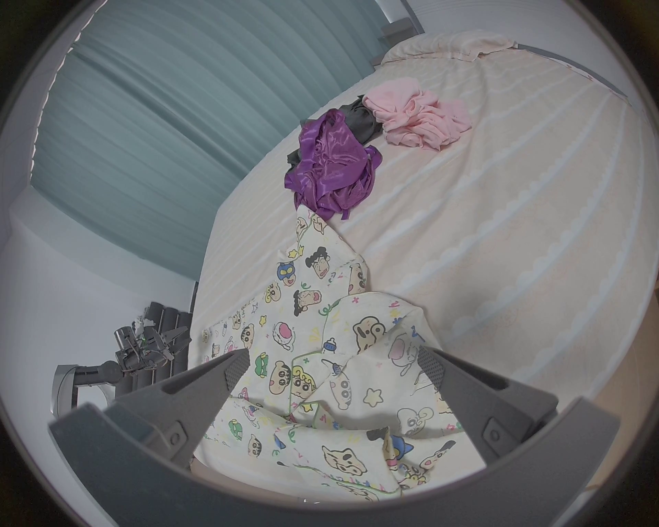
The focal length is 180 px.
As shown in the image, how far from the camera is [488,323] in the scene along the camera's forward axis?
0.454ft

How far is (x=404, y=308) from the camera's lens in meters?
0.172

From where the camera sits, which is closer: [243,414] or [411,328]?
[411,328]

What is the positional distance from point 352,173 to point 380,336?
10.87 inches

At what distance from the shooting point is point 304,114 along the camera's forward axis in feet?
3.632

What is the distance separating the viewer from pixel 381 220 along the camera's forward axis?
0.903 ft

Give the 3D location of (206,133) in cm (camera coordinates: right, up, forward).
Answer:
(-92.7, 98.8, 98.7)

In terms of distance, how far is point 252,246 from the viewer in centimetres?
50.9

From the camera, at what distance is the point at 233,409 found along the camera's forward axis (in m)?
0.264

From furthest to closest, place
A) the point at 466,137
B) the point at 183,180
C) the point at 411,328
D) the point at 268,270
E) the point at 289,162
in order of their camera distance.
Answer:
the point at 183,180, the point at 289,162, the point at 268,270, the point at 466,137, the point at 411,328

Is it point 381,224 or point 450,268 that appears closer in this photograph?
point 450,268

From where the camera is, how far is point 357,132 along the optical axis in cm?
36.1

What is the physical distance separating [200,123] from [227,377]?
65.00 inches

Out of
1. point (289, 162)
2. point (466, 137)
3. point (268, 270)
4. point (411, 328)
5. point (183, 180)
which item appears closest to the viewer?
point (411, 328)

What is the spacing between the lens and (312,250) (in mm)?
315

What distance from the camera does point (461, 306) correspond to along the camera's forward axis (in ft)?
0.530

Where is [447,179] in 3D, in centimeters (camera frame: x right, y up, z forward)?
(18.1, 12.9, 22.8)

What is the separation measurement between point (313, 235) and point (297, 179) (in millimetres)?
185

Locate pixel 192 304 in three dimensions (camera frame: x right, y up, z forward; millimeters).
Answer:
(-1735, -512, 1880)

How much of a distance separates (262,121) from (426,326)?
1.562 m

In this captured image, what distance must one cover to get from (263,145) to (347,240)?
4.545 ft

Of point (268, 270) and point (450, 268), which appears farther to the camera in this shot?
point (268, 270)

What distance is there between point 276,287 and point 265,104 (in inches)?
55.45
